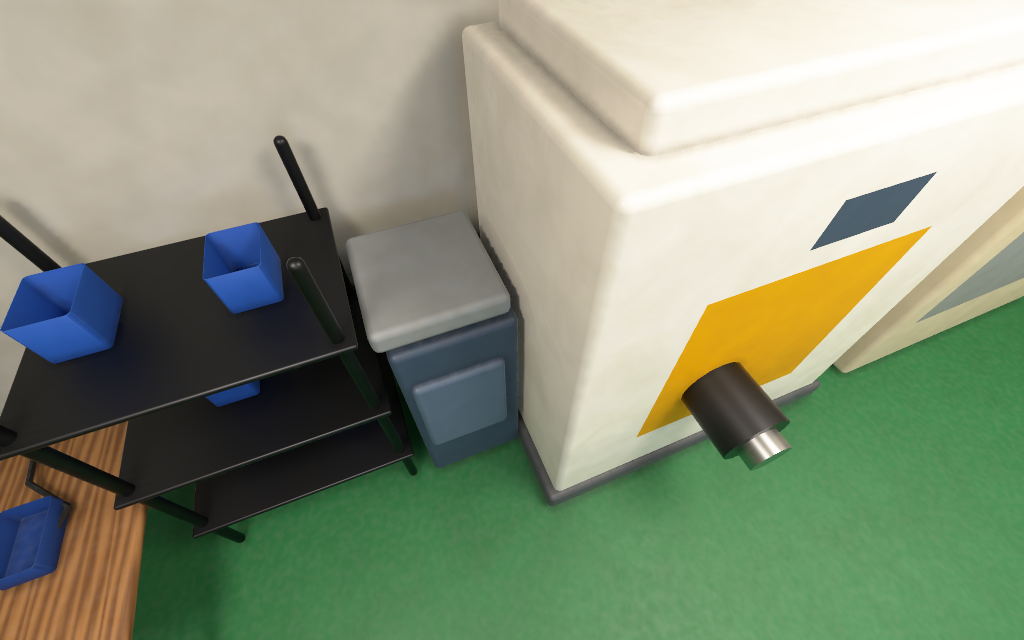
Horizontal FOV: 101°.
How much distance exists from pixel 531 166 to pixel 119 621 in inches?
102.97

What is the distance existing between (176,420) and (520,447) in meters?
2.081

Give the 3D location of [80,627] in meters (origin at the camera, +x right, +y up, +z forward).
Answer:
(-1.888, -1.345, 1.875)

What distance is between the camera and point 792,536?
2.787 metres

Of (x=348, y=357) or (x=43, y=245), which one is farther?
(x=43, y=245)

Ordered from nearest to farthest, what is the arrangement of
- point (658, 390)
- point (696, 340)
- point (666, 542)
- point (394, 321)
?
point (696, 340)
point (394, 321)
point (658, 390)
point (666, 542)

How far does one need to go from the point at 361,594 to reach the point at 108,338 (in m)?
1.962

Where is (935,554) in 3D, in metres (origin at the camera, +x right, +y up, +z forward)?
(2.682, -1.485, 2.713)

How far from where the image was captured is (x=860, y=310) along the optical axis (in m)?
2.363

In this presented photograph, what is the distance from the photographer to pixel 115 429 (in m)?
2.446

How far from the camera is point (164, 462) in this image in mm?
2070

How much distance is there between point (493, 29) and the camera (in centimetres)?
172.2

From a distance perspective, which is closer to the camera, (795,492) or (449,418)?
(449,418)

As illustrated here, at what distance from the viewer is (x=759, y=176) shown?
1135 millimetres

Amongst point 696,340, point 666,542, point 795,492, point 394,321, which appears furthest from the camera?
point 795,492

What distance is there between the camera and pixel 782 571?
2.666 meters

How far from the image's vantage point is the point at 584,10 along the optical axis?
4.624 ft

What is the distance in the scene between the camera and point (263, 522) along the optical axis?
2877 millimetres

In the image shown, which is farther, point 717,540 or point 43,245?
point 717,540

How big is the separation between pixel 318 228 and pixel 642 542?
2715 mm

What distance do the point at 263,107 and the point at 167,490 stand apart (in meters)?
1.819

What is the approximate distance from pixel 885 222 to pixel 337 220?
2.596 m

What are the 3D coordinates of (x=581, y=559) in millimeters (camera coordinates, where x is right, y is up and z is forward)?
(441, -1520, 2720)
